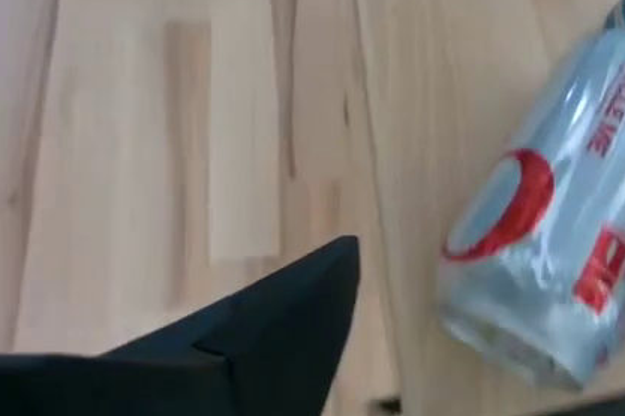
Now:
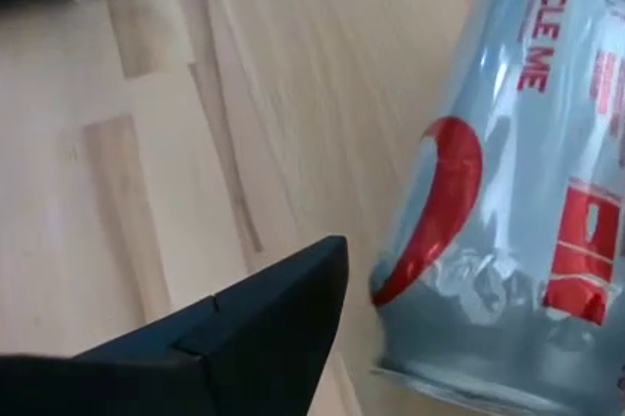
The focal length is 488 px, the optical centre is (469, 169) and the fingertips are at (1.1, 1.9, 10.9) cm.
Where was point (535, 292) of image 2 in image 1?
[568, 287]
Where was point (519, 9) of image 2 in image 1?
[598, 88]
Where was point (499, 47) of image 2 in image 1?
[577, 106]
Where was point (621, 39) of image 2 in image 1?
out of view
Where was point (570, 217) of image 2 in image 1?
[600, 245]
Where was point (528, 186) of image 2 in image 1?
[570, 213]
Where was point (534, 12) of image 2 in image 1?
[610, 96]
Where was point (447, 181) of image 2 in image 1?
[525, 196]
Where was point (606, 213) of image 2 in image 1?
[620, 249]
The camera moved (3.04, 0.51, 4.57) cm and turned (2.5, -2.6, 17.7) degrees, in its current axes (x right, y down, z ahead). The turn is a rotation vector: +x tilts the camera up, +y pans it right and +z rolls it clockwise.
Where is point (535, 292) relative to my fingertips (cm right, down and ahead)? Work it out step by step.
Same point in image 1: (568, 287)
Lens distortion: small
Without the rotation = (568, 287) rotated by (-2.5, 2.6, -17.7) degrees = (627, 271)
Disparity in x = 627 - 535 = 92 px
Pixels from centre = 627 - 469 = 158 px
Depth = (focal length · move right - pixels from centre · move ahead) / disparity = (488 · 3.04 - 158 · 4.57) / 92 = (1483.52 - 722.06) / 92 = 761.46 / 92 = 8.3 cm
Right of the camera = (x - centre x) · depth / focal length = (535 - 469) · 8.3 / 488 = 1.1 cm
Down from the camera = (y - centre y) · depth / focal length = (292 - 169) · 8.3 / 488 = 2.1 cm
Offset = (right, down, depth) - fingertips = (1.1, 2.1, 8.3) - (1.1, 1.9, 10.9) = (0.0, 0.2, -2.6) cm
Between the fingers? maybe
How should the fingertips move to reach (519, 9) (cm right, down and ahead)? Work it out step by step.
Same point in image 1: (598, 88)
Lens distortion: small
Without the rotation = (598, 88) rotated by (-2.5, 2.6, -17.7) degrees = (593, 70)
Disparity in x = 593 - 519 = 74 px
Pixels from centre = 593 - 469 = 124 px
Depth = (focal length · move right - pixels from centre · move ahead) / disparity = (488 · 3.04 - 124 · 4.57) / 74 = (1483.52 - 566.68) / 74 = 916.84 / 74 = 12.4 cm
Right of the camera = (x - centre x) · depth / focal length = (519 - 469) · 12.4 / 488 = 1.3 cm
Down from the camera = (y - centre y) · depth / focal length = (9 - 169) · 12.4 / 488 = -4.1 cm
Offset = (right, down, depth) - fingertips = (1.3, -4.1, 12.4) - (1.1, 1.9, 10.9) = (0.2, -6.0, 1.5) cm
Between the fingers? no
